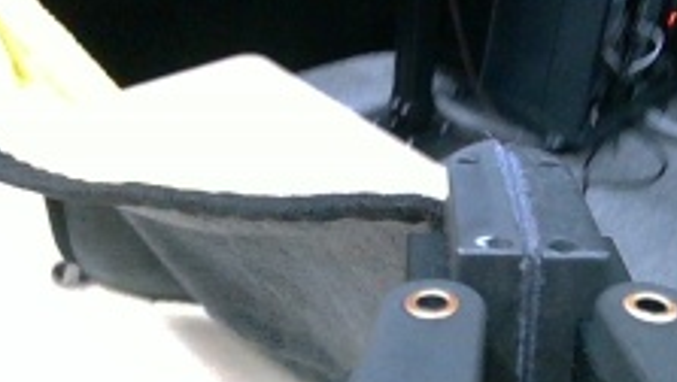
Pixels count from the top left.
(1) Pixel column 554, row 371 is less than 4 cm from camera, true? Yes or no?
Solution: no
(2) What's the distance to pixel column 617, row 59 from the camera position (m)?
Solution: 1.636 m
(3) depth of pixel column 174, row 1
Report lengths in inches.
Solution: 53.5 in
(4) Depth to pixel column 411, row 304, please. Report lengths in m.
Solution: 0.071 m
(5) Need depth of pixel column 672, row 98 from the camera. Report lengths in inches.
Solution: 76.9 in
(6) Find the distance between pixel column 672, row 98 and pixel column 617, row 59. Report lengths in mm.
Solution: 455 mm
